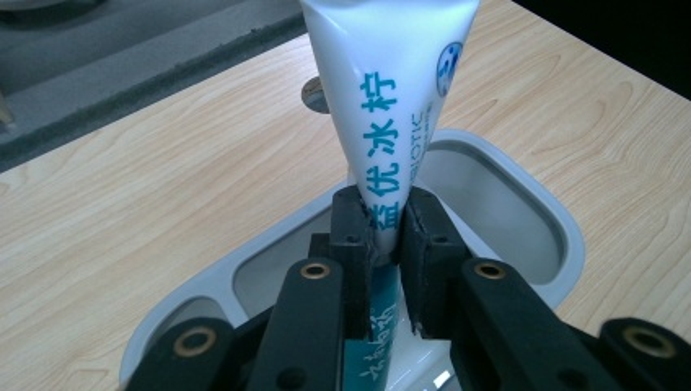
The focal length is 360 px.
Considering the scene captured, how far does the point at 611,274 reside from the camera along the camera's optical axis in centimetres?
23.2

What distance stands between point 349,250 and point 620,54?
4.309ft

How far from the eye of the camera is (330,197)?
0.13 m

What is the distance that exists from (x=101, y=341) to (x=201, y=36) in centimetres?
135.6

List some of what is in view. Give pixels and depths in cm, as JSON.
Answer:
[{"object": "white toothpaste tube", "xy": [390, 105], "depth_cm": 7.1}, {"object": "white holder", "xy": [563, 233], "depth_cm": 12.4}, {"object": "wooden table", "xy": [123, 220], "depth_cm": 25.1}]

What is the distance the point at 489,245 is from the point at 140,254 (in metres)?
0.22

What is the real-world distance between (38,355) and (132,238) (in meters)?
0.08

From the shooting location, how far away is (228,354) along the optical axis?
0.06m

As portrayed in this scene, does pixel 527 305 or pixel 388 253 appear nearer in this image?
pixel 527 305

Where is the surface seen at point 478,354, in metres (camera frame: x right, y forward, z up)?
(0.026, 0.069, -0.031)

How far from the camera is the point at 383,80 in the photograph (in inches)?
2.70

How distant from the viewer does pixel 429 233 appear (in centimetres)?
8.0

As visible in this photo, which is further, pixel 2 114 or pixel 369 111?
pixel 2 114

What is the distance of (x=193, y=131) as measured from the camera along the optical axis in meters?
0.29

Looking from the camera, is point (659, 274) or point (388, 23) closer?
point (388, 23)

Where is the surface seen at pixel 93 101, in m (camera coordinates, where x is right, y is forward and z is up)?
(-0.822, 1.144, 0.307)

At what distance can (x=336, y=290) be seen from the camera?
0.07 meters

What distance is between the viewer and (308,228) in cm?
13.1
